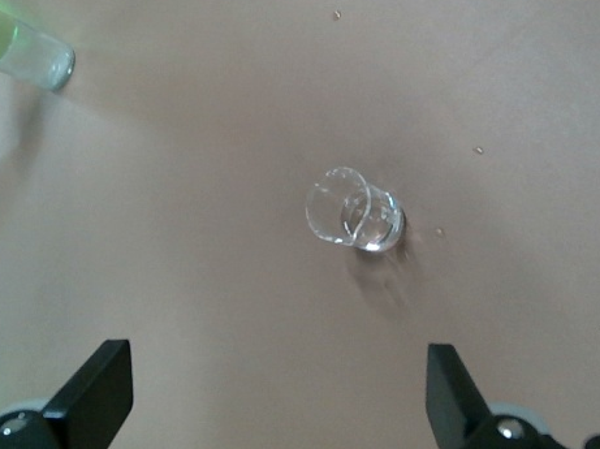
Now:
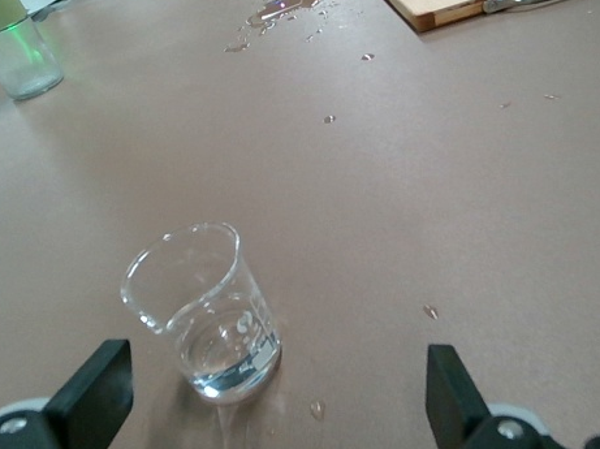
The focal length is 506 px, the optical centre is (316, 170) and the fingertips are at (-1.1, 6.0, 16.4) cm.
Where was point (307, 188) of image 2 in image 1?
[354, 87]
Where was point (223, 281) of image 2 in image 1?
[369, 201]
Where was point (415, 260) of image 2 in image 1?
[455, 118]
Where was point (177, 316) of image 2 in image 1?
[357, 230]
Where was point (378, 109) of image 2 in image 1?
out of view
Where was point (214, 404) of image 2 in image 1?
[381, 252]
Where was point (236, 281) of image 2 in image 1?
[373, 197]
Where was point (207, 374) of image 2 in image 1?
[374, 241]
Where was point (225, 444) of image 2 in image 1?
[400, 268]
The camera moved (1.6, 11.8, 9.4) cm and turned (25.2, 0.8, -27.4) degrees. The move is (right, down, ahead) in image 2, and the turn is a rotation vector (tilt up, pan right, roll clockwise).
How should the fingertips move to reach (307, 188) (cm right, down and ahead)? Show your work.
Same point in image 1: (354, 87)
Lens distortion: small
Without the rotation = (354, 87) rotated by (-25.2, -0.8, 27.4) degrees = (329, 332)
Shift in y = 332 - 188 = 144 px
Pixels from centre = 332 - 170 = 162 px
Depth = (focal length × move down - pixels from centre × move ahead) / shift = (506 × 11.8 - 162 × 9.4) / 144 = (5970.8 - 1522.8) / 144 = 4448 / 144 = 30.9 cm
Right of the camera = (x - centre x) × depth / focal length = (307 - 316) × 30.9 / 506 = -0.5 cm
Down from the camera = (y - centre y) × depth / focal length = (188 - 170) × 30.9 / 506 = 1.1 cm
Offset = (right, down, depth) - fingertips = (-0.5, 1.1, 30.9) - (-1.1, 6.0, 16.4) = (0.6, -4.9, 14.5) cm
Between the fingers? no
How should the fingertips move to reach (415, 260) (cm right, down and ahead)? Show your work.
Same point in image 1: (455, 118)
Lens distortion: small
Without the rotation = (455, 118) rotated by (-25.2, -0.8, 27.4) degrees = (412, 415)
Shift in y = 415 - 260 = 155 px
Pixels from centre = 415 - 170 = 245 px
Depth = (focal length × move down - pixels from centre × move ahead) / shift = (506 × 11.8 - 245 × 9.4) / 155 = (5970.8 - 2303) / 155 = 3667.8 / 155 = 23.7 cm
Right of the camera = (x - centre x) × depth / focal length = (415 - 316) × 23.7 / 506 = 4.6 cm
Down from the camera = (y - centre y) × depth / focal length = (260 - 170) × 23.7 / 506 = 4.2 cm
Offset = (right, down, depth) - fingertips = (4.6, 4.2, 23.7) - (-1.1, 6.0, 16.4) = (5.7, -1.8, 7.3) cm
Between the fingers? no
